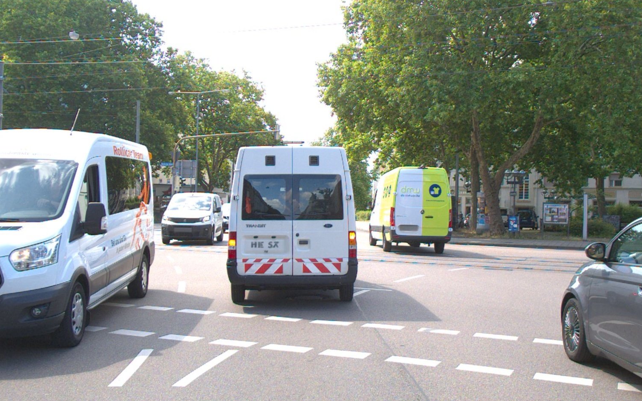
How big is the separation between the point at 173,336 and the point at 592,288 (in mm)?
4590

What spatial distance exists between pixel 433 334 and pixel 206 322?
2.95 metres

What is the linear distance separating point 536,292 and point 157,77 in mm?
52851

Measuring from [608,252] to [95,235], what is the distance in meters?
5.67

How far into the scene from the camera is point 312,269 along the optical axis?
1003 centimetres

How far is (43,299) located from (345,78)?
35.4 meters

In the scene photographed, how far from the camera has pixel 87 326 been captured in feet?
25.7

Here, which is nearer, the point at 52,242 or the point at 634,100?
the point at 52,242

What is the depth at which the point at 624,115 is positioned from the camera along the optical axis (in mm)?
35251

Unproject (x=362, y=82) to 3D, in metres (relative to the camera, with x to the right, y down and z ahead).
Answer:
(2.34, -6.42, 39.59)

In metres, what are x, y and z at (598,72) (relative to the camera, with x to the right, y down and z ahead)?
(14.25, -6.28, 35.63)

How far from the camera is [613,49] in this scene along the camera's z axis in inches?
1371

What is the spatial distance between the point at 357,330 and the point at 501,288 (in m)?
5.36

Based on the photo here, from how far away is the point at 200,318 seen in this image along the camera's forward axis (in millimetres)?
9355

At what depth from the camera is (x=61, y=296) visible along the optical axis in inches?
284

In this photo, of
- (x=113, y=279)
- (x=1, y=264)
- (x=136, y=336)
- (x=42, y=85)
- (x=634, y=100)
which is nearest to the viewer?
(x=1, y=264)

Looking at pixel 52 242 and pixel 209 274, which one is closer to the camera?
pixel 52 242

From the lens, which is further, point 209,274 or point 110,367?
point 209,274

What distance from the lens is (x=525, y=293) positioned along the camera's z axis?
12080mm

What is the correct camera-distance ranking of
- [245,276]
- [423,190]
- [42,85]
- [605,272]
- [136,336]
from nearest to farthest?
[605,272]
[136,336]
[245,276]
[423,190]
[42,85]

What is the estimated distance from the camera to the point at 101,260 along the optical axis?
8533mm

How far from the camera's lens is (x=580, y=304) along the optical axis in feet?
22.8

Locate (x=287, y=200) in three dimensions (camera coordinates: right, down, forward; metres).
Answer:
(-0.61, 0.00, 12.56)
